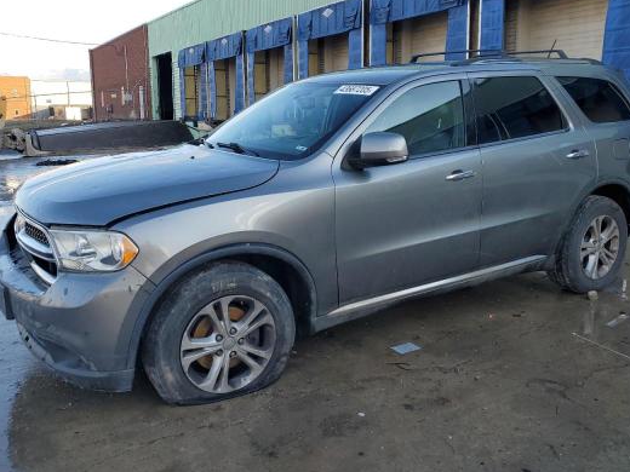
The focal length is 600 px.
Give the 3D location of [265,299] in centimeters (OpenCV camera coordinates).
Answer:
(-26, 34, 325)

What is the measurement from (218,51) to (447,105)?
2241 centimetres

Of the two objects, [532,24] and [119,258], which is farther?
[532,24]

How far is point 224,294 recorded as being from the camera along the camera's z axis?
10.2 ft

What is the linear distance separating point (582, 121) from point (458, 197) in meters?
1.47

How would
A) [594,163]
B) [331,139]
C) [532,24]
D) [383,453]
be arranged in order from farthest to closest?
1. [532,24]
2. [594,163]
3. [331,139]
4. [383,453]

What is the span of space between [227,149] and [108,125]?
2049cm

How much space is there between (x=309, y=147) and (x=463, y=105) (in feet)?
3.92

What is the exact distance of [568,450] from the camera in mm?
2806

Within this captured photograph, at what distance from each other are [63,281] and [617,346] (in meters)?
3.38

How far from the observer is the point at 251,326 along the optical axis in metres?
3.25

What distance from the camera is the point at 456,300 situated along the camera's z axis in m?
4.86

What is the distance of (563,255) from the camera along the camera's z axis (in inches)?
184

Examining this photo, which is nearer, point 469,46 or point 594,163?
point 594,163

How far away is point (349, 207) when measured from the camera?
11.3 feet

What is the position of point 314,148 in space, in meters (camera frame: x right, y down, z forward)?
(0.00, -0.51, 3.50)

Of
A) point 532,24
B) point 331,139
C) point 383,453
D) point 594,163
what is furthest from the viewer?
point 532,24

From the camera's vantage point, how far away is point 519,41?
494 inches

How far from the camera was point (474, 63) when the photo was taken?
4.28 meters

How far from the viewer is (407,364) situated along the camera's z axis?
3734mm

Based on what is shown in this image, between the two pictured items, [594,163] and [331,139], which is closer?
[331,139]

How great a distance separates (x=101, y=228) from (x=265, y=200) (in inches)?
32.4

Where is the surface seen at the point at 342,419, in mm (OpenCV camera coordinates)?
(141, 941, 3121)
